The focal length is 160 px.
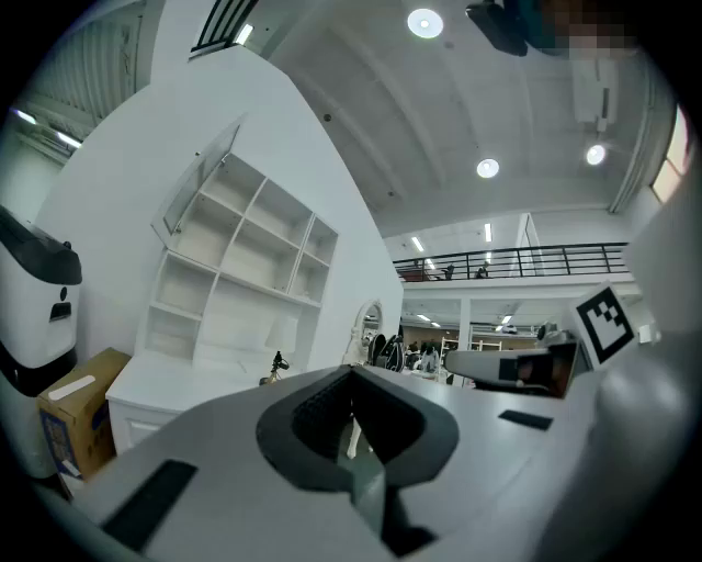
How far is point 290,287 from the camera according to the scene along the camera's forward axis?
3.404 ft

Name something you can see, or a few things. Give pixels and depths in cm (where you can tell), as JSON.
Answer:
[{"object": "table lamp", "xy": [275, 364], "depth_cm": 79.2}, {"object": "white desk", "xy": [165, 388]}]

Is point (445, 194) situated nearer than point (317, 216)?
No

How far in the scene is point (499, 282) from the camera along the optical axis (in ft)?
11.217

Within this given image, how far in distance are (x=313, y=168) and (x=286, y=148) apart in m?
0.338

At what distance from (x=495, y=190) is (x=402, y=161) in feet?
10.722

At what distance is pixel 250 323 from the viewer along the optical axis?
1.064 metres

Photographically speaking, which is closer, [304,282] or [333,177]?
[304,282]

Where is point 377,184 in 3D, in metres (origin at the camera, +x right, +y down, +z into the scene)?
(0.965, -3.485, 5.399)

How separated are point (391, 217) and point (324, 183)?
502.3 centimetres

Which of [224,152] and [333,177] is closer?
[224,152]

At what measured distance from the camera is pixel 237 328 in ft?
3.251

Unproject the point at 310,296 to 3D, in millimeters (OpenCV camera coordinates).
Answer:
(-324, 121, 1316)

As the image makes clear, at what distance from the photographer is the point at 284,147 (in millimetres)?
1265

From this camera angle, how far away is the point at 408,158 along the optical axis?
4.340 m

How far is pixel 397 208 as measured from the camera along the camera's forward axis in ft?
19.655

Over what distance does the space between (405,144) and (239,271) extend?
552.0cm

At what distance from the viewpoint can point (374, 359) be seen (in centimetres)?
173.3
